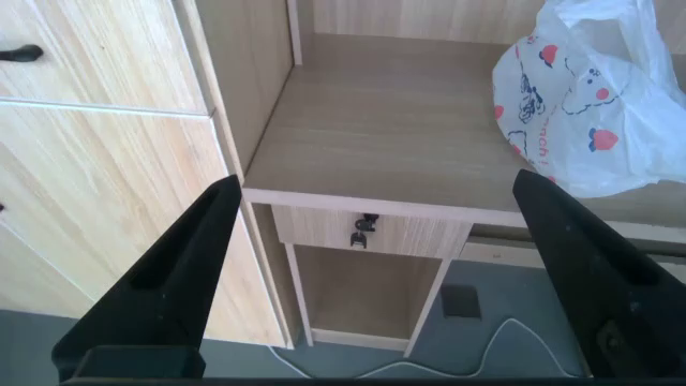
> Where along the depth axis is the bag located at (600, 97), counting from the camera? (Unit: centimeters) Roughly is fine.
approximately 37 centimeters
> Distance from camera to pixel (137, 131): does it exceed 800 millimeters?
no
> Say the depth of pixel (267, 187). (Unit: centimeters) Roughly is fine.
approximately 46 centimeters
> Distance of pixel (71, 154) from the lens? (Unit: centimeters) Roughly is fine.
approximately 44 centimeters
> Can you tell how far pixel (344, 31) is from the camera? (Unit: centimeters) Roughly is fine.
approximately 72 centimeters
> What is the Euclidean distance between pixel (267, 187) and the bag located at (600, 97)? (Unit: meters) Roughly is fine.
approximately 0.39 meters
